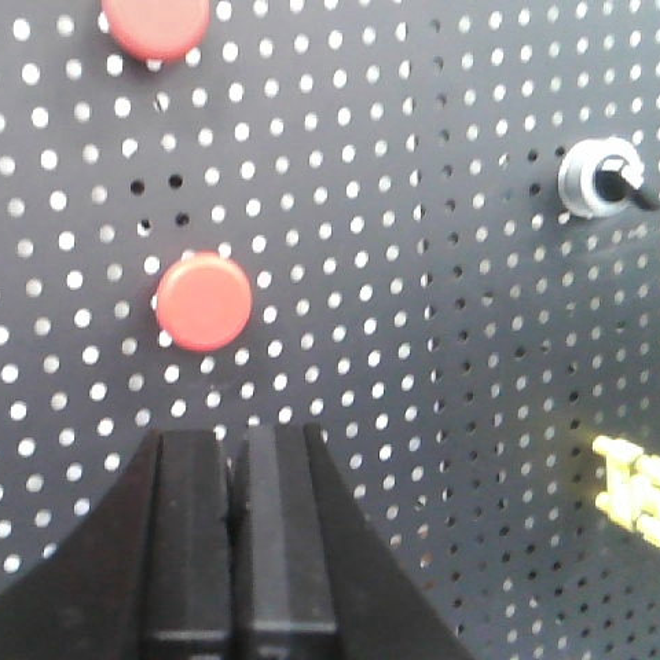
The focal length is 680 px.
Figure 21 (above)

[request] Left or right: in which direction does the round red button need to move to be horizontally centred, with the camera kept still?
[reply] Right.
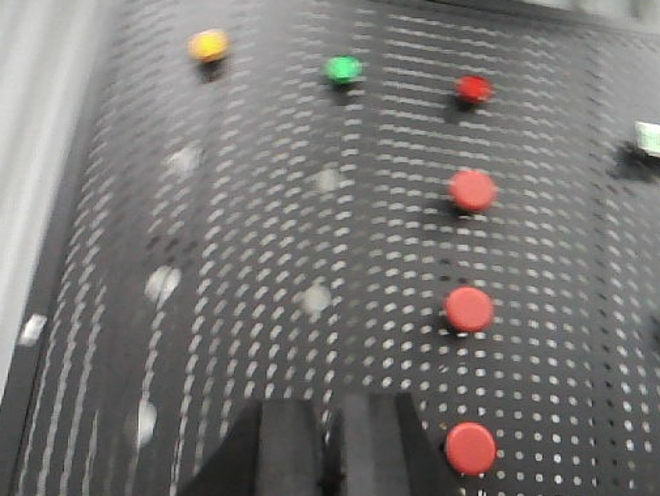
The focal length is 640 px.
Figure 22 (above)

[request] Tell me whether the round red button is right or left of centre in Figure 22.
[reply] Right.
